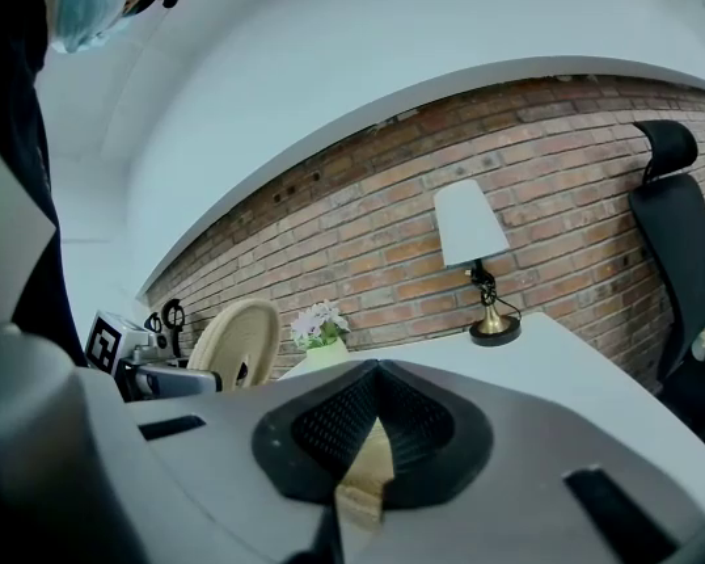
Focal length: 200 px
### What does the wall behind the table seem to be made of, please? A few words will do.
Reddish-brown bricks

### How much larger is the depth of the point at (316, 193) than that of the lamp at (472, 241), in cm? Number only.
30.5

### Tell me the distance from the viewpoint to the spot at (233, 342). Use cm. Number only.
23.9

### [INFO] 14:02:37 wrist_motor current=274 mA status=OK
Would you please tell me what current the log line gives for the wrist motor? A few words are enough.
274 mA

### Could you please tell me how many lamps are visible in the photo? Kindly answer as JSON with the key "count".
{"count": 1}

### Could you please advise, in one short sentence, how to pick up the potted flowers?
Please grip the pot gently and avoid squeezing the petals.

